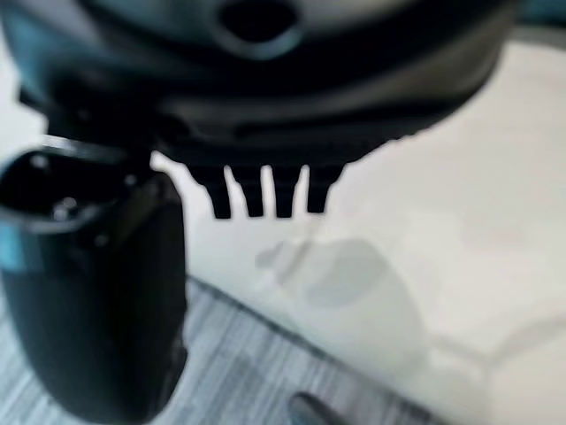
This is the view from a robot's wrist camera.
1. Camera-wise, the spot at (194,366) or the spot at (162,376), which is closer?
spot at (162,376)
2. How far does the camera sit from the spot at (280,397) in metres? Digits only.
0.546
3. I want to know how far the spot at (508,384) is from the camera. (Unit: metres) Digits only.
0.168
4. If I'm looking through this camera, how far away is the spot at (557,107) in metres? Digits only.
0.206
